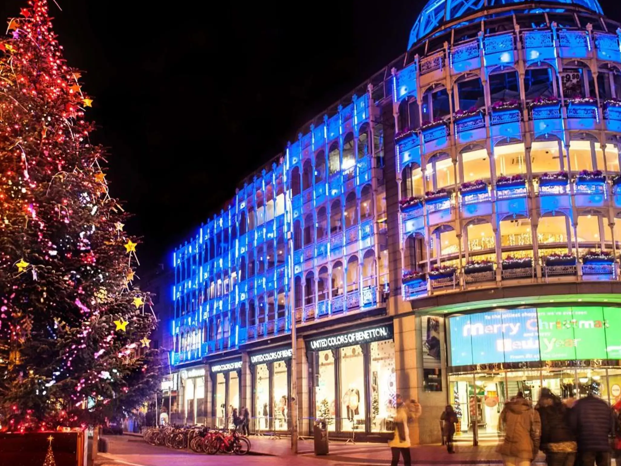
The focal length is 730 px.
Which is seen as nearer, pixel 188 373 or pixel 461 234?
pixel 461 234

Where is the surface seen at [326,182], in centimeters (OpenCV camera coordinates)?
(82, -265, 3829)

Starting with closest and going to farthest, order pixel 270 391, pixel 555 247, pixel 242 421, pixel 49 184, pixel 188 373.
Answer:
pixel 49 184 < pixel 555 247 < pixel 242 421 < pixel 270 391 < pixel 188 373

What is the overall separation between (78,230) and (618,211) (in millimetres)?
21401

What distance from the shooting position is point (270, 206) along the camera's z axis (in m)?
46.0

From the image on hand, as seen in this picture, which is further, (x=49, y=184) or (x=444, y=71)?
(x=444, y=71)

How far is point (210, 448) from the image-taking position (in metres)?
28.2

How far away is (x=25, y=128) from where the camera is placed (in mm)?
15644

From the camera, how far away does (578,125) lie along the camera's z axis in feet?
95.2

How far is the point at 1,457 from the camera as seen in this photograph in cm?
1219

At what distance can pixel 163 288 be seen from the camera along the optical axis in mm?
71992

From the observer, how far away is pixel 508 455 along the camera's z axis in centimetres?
1105

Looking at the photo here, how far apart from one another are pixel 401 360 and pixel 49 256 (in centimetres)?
1952

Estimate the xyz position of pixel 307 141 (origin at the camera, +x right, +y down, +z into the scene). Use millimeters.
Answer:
(-156, -5076, 40551)

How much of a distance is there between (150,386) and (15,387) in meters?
3.24

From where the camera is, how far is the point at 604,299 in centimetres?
2883

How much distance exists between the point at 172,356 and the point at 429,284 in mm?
41157

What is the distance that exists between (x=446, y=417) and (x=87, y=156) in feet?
51.5

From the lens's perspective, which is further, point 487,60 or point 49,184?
point 487,60

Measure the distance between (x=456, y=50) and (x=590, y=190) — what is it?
8040mm

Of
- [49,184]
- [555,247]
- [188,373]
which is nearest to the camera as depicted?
[49,184]

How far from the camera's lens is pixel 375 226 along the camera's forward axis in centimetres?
3383

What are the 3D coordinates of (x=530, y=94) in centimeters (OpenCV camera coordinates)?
(942, -593, 3140)
